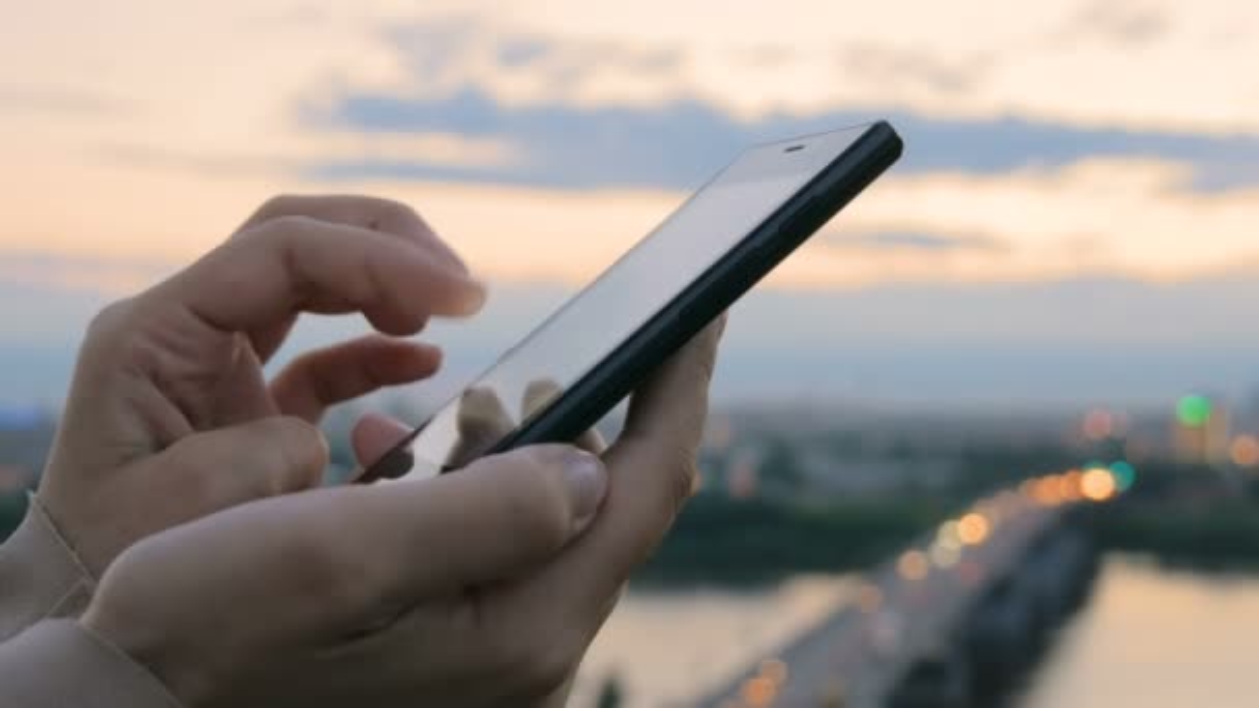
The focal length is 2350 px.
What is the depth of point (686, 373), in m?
0.454
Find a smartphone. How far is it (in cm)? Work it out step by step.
Pixel: (649, 301)
Endpoints: (359, 479), (885, 123)
Size in the image = √((885 − 359)² + (479 − 123)²) = 635 px
Physical size ≈ 13.0 cm
Distance from the camera = focal length × physical size ÷ size in the image = 2350 × 13.0 ÷ 635 = 48.1 cm
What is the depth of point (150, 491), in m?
0.519
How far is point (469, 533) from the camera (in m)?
0.403
